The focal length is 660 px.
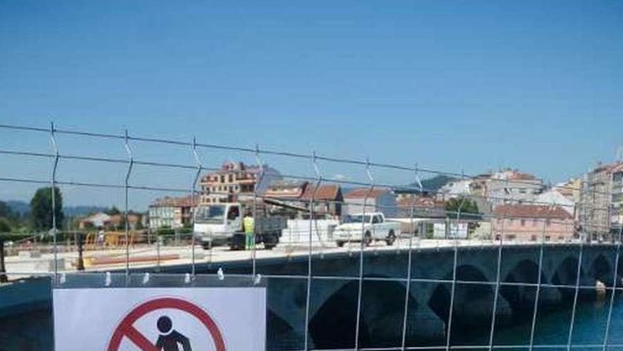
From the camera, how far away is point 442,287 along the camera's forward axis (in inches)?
692

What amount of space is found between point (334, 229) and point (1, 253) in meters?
8.13

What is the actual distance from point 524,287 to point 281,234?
11.1 m

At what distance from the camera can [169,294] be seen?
2.70 metres

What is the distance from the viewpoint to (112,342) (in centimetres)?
260

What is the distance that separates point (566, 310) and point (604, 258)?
10.0ft

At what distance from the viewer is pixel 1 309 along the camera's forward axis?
6470 millimetres

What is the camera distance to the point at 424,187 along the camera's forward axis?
3895 millimetres

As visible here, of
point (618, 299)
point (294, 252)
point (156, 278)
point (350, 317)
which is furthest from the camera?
point (618, 299)

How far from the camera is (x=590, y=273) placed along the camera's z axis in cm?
1985

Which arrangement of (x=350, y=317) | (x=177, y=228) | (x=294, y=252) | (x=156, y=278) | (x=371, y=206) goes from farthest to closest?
(x=350, y=317) → (x=294, y=252) → (x=177, y=228) → (x=371, y=206) → (x=156, y=278)

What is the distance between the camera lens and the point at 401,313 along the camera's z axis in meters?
15.1

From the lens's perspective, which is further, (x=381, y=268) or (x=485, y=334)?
(x=485, y=334)

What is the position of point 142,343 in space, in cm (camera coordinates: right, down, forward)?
(-67, 66, 262)

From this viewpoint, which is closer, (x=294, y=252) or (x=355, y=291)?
(x=294, y=252)

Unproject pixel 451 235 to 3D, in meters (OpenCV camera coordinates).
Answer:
(3.36, 1.44, 15.63)

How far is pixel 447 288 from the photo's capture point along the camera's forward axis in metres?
18.0

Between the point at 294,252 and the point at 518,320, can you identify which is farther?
the point at 518,320

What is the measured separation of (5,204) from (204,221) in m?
9.16

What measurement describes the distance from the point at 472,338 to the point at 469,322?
2035 mm

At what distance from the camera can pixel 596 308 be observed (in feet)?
62.3

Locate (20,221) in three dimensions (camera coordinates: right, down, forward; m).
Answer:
(-2.26, 0.36, 5.16)

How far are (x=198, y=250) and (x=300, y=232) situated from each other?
7.08 ft
